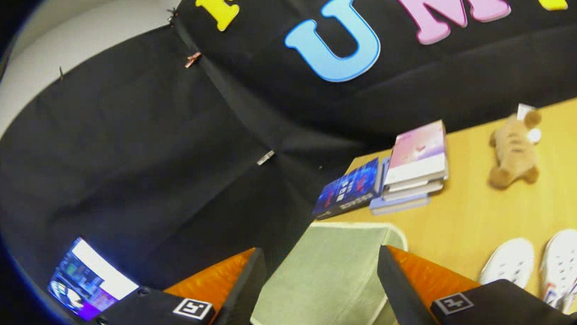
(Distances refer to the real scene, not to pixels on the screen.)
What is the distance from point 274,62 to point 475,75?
80.4cm

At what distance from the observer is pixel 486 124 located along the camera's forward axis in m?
0.559

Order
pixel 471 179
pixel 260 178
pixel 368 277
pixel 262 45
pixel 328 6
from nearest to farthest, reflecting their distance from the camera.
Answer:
pixel 368 277, pixel 471 179, pixel 328 6, pixel 262 45, pixel 260 178

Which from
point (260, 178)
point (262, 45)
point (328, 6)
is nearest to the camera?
point (328, 6)

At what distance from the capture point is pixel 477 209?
1.207 feet

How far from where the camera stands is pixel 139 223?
830 millimetres

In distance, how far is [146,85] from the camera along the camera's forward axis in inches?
40.75

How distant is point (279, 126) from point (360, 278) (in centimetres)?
101.1

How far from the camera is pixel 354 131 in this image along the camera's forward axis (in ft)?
3.157

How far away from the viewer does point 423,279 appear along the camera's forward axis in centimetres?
8.7

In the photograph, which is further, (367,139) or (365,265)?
(367,139)

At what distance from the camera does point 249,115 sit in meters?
1.202

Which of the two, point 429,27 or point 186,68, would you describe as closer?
point 429,27

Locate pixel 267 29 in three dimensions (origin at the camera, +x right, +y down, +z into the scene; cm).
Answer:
(-11.2, -64.1, 83.1)

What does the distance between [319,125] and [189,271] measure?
968mm

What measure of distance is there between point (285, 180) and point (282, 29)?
839mm

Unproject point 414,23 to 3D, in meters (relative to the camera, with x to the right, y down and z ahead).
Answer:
(0.365, -0.491, 0.502)

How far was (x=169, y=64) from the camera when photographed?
3.717ft

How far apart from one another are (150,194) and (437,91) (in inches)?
48.41

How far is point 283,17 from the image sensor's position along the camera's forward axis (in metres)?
0.747

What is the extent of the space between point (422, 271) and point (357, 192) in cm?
57.0

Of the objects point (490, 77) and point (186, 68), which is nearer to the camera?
point (490, 77)

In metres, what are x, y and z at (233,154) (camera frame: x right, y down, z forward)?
(-0.282, -0.044, 1.149)
